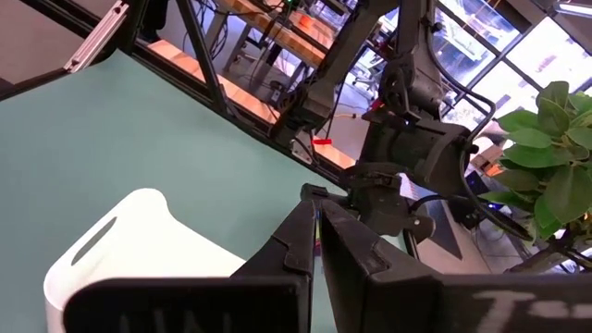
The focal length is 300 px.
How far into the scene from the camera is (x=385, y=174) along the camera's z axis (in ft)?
1.18

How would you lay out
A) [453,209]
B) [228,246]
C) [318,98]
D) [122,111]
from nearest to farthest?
[228,246], [122,111], [318,98], [453,209]

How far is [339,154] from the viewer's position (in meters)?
0.78

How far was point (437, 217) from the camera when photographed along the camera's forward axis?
2927mm

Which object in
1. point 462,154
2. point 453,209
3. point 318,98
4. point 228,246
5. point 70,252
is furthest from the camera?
point 453,209

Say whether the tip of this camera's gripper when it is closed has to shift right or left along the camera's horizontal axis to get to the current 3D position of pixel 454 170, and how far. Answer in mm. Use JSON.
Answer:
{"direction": "right", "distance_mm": 156}

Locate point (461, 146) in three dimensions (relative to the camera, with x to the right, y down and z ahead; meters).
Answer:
(0.171, -0.019, 0.304)

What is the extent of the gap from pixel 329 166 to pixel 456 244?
2.55 meters

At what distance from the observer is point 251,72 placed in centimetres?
281.1

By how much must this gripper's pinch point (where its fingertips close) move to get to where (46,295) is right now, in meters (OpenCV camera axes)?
(-0.186, 0.075, 0.105)

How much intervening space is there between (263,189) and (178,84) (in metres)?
0.28

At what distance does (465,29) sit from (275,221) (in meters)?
4.11

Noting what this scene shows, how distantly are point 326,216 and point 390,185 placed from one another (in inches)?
11.70

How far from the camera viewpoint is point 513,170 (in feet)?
0.89

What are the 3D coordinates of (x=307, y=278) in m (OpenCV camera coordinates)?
(0.003, 0.023, 0.060)

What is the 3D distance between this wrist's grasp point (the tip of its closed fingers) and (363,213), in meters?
0.27

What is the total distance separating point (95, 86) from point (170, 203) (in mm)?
249

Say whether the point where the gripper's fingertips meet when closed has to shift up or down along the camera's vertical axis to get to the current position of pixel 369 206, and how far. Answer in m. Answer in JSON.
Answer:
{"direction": "down", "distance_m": 0.029}

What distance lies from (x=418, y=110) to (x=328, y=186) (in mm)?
331

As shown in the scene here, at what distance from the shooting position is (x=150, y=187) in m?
0.41

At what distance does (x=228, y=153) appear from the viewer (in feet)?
1.82

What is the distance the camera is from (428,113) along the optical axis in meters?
0.36

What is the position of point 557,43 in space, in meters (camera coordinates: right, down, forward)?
(3.006, -1.386, 3.385)

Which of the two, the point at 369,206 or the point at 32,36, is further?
the point at 32,36

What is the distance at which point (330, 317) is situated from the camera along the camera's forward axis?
0.42 metres

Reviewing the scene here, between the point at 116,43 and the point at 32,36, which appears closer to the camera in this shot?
the point at 32,36

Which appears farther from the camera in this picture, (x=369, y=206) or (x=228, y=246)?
(x=228, y=246)
